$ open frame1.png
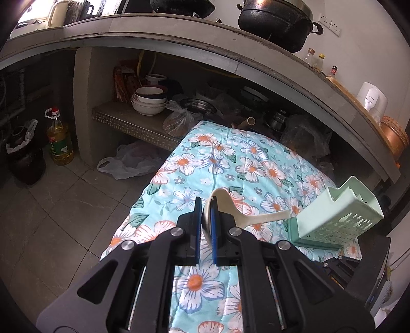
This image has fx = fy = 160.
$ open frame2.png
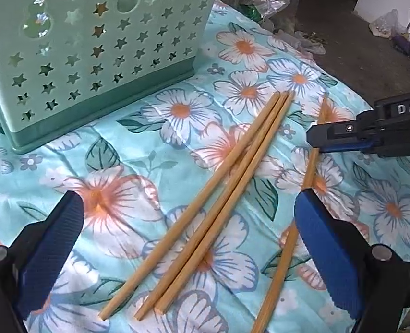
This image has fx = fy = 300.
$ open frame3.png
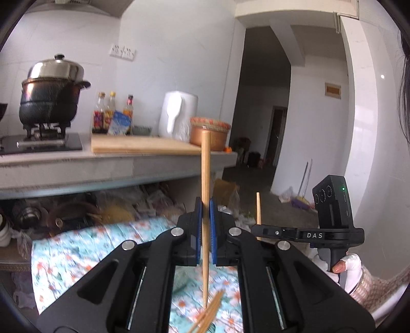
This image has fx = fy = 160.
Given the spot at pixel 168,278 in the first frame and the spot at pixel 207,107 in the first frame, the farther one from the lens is the spot at pixel 207,107 in the first frame.
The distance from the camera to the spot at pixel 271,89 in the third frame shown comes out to 441 cm.
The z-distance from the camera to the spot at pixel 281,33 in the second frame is 113 cm.
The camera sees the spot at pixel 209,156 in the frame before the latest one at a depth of 22 cm.
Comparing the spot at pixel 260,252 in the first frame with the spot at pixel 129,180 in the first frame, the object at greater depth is the spot at pixel 129,180 in the first frame.
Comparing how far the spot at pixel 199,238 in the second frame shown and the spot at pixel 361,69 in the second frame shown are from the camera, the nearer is the spot at pixel 199,238 in the second frame shown.
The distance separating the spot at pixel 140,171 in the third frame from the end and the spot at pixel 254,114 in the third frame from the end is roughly 69 cm.
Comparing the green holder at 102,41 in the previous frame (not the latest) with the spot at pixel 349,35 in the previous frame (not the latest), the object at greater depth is the spot at pixel 349,35 in the previous frame (not the latest).
